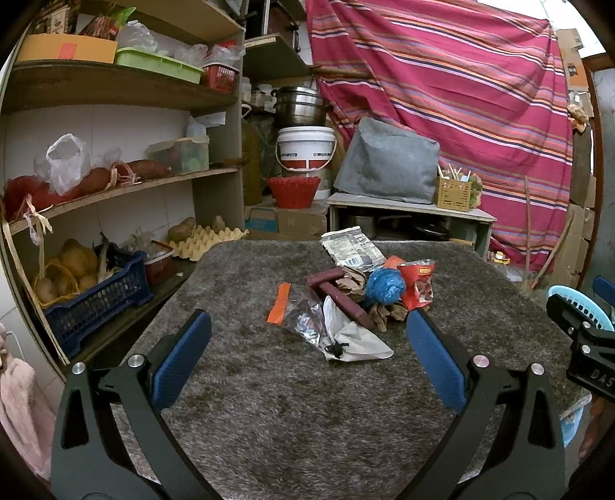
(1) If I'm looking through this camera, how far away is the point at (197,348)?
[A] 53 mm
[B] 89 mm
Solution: B
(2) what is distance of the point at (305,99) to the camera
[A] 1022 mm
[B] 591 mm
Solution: A
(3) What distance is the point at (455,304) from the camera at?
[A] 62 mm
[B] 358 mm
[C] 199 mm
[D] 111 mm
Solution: B
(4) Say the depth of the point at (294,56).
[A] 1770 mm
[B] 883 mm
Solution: B
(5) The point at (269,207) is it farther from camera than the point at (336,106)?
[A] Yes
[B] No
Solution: B
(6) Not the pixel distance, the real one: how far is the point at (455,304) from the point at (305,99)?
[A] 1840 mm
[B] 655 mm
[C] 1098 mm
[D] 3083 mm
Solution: C
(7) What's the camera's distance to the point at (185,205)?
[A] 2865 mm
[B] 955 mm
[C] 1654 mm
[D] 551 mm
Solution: B
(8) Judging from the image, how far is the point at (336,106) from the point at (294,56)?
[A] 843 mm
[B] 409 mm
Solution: B
